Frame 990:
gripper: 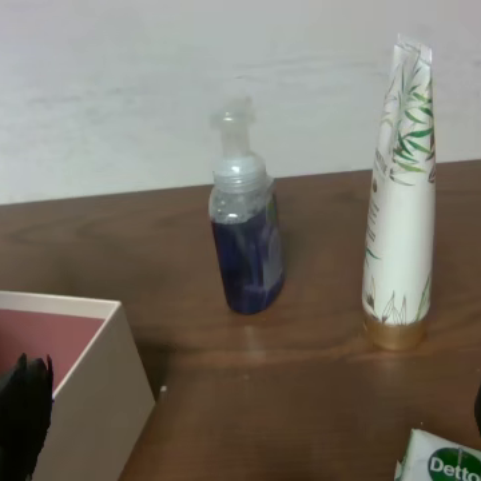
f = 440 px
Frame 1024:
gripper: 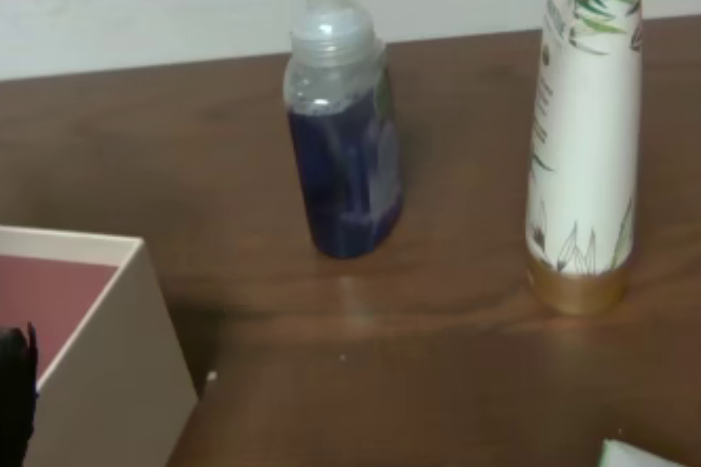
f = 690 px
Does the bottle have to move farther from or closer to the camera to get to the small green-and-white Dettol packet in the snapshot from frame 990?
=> closer
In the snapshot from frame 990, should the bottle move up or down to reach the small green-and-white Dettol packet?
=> down
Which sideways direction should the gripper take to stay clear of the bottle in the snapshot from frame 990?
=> right
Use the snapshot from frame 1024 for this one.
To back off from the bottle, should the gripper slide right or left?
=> right
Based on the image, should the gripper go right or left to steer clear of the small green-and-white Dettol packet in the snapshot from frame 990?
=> left
